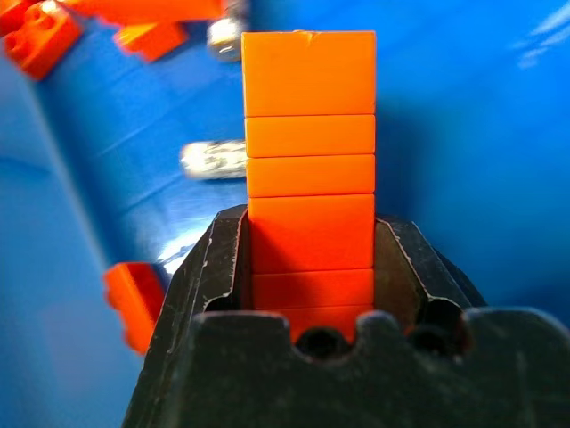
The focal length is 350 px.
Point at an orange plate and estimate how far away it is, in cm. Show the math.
Pixel: (299, 73)
Endpoints: (243, 74), (375, 71)
Span in the image = √((375 − 243)² + (74 − 71)²) = 132 px
Physical span ≈ 3.3 cm
Distance from the camera = focal length × physical span / span in the image = 350 × 3.3 / 132 = 8.8 cm
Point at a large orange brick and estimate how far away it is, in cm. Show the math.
Pixel: (309, 176)
Endpoints: (246, 177), (374, 173)
Span in the image = √((374 − 246)² + (177 − 173)²) = 128 px
Physical span ≈ 3.2 cm
Distance from the camera = focal length × physical span / span in the image = 350 × 3.2 / 128 = 8.8 cm
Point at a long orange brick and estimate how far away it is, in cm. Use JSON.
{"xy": [319, 289], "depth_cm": 9.2}
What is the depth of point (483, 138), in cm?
11.4
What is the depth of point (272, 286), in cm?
9.1
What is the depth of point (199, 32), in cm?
14.2
